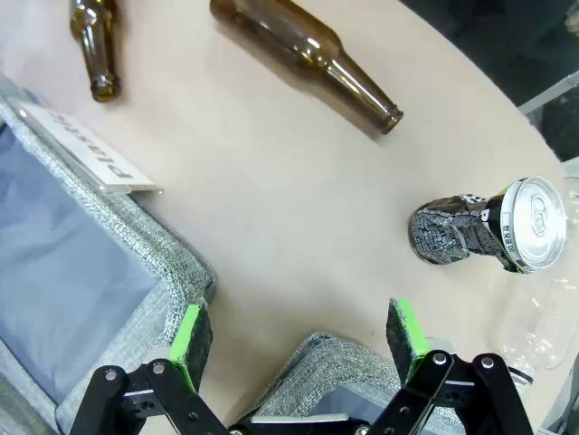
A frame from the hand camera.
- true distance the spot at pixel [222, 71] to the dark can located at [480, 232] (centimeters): 24.6
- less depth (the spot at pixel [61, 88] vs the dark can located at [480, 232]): dark can located at [480, 232]
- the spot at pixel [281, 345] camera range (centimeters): 24.9
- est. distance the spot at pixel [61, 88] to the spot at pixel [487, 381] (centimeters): 37.1
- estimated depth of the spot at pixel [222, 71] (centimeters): 26.9
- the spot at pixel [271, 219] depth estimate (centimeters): 26.0
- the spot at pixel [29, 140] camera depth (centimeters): 14.4
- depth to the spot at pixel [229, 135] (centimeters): 26.3
